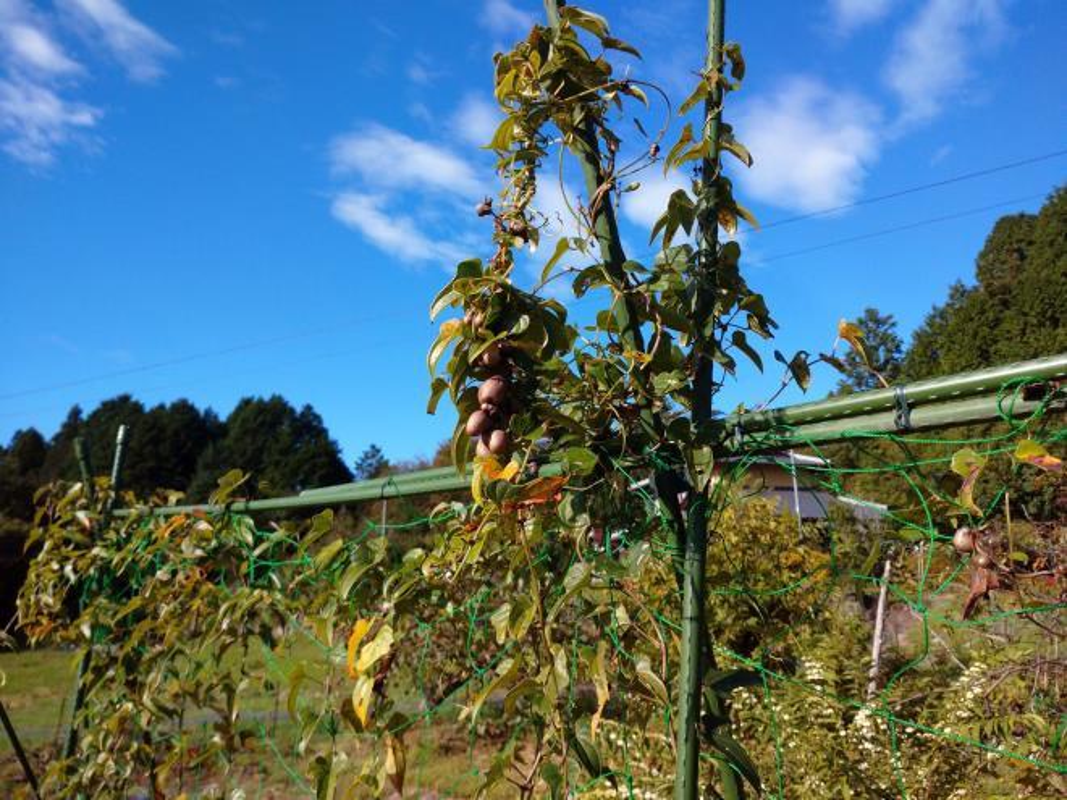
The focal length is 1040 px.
Can you tell how far pixel 231,621 is from the camera (m)? Leave out the unit.

1.482

Is the gap between the camera and the horizontal support pipe at 755,432 smaller than 0.4m?

no

i need the depth for pixel 492,393
(in m) Leave out the unit.

1.040

Please report the distance between the lens and pixel 636,408. (in m) Leave out the unit.

1.052

Camera distance of pixel 490,451 (m)? Leave out the unit.

1.043

how far the horizontal support pipe at 755,432 from pixel 231,621
(in m) Leave out the unit.

0.845

I'm wondering how far pixel 492,393 is from pixel 490,451. (in m) Leave out the unit.

0.059

